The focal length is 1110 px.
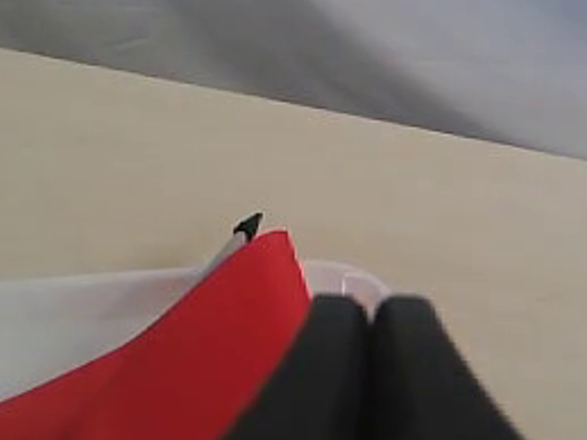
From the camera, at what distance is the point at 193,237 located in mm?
550

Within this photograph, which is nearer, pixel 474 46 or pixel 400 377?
pixel 400 377

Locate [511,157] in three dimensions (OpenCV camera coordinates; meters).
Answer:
(0.136, -0.039, 0.691)

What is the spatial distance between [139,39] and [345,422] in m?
1.123

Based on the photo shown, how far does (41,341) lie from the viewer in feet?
1.525

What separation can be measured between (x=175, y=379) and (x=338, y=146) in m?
0.253

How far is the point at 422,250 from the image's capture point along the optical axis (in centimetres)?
57.7

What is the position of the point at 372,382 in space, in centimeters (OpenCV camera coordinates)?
(0.7, 1.4, 10.0)

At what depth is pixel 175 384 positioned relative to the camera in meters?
0.445

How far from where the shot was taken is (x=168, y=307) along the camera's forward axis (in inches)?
19.41

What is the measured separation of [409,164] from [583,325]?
158 millimetres

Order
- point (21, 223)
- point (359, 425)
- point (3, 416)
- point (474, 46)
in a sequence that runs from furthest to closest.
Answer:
1. point (474, 46)
2. point (21, 223)
3. point (3, 416)
4. point (359, 425)

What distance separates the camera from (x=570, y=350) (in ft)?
1.718

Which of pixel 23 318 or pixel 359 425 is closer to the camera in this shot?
pixel 359 425

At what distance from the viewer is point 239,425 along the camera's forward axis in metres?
0.091

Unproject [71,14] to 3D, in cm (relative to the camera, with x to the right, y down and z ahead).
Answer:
(-23.2, -21.4, 116.3)

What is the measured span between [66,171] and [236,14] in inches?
24.16

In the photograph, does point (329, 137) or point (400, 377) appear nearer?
point (400, 377)

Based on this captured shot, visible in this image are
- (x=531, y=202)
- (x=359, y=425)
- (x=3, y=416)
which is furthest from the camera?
(x=531, y=202)

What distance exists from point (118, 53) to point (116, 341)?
2.503 feet

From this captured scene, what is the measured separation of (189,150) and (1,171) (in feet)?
0.343

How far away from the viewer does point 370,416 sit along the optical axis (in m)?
0.100

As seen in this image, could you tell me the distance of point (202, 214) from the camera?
56.9 centimetres
